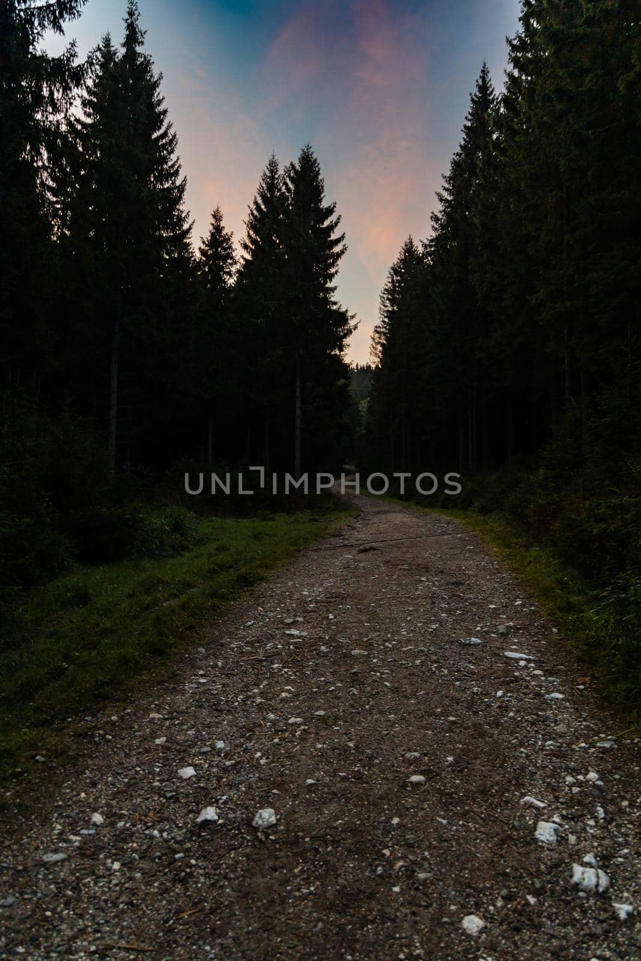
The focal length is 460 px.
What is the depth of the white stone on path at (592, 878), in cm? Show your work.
Endpoints: (571, 876), (610, 883)
Actual size ≈ 22.3 cm
Size in the image = √((610 − 571)² + (883 − 876)²) = 40 px
Distance = focal length × actual size ÷ size in the image = 460 × 22.3 ÷ 40 = 256.4 cm
